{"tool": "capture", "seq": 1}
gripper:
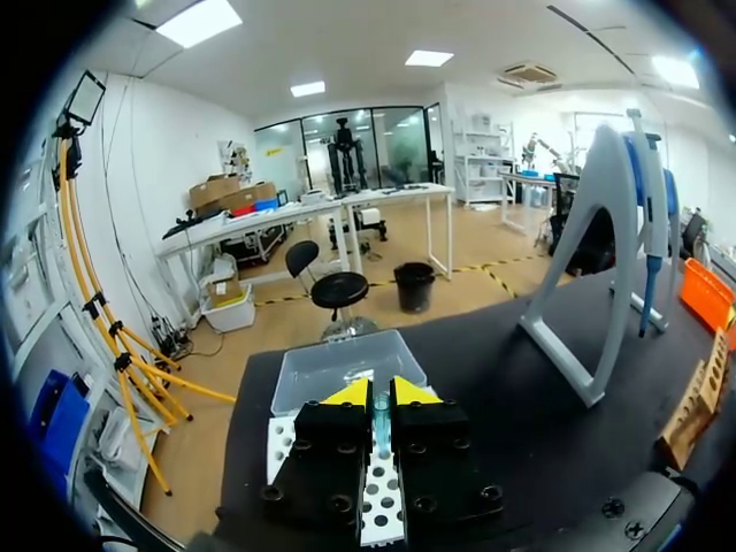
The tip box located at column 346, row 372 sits 0.26 meters from the camera.
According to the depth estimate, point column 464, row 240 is 2.68 meters from the camera.
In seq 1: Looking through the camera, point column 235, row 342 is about 1.51 meters away.
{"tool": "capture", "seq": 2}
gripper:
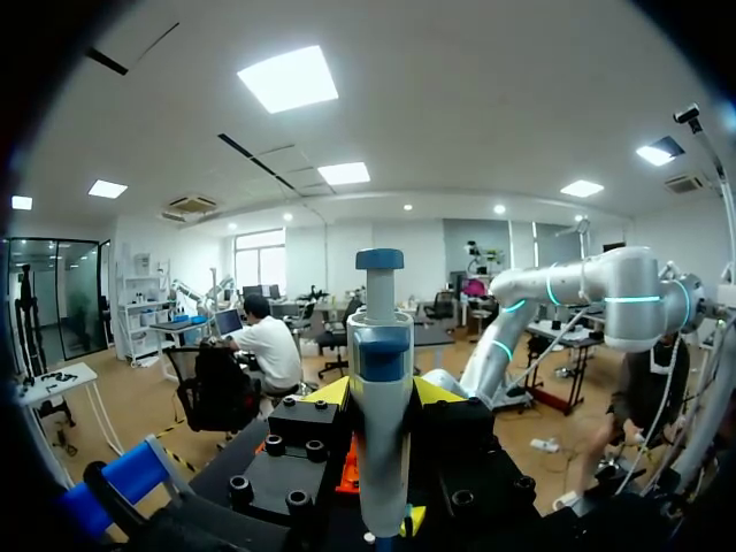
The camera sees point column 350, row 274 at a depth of 5.31 meters.
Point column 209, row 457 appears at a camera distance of 1.12 meters.
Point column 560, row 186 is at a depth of 2.86 meters.
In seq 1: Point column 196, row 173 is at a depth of 2.18 meters.
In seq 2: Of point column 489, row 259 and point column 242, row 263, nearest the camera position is point column 489, row 259.
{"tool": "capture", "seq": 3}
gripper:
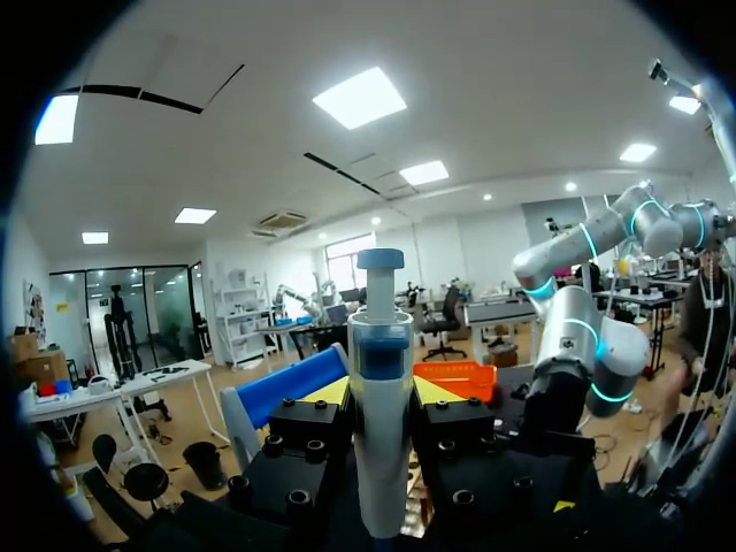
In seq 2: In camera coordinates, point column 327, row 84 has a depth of 1.21 meters.
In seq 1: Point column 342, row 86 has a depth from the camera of 3.42 meters.
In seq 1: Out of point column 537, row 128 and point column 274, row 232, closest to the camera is point column 274, row 232.
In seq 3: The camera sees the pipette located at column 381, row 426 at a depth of 0.08 meters.
